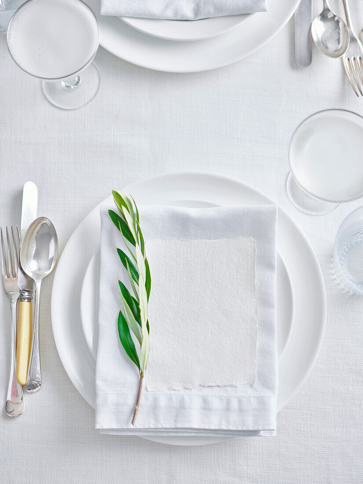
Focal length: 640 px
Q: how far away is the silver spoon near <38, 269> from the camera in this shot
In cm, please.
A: Roughly 67.9 cm
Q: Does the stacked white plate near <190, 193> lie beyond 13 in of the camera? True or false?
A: True
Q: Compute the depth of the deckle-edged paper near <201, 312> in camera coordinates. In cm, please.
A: Roughly 64.2 cm
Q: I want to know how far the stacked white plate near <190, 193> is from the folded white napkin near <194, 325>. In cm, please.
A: Roughly 13.9 cm
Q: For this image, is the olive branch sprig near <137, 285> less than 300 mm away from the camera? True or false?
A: False
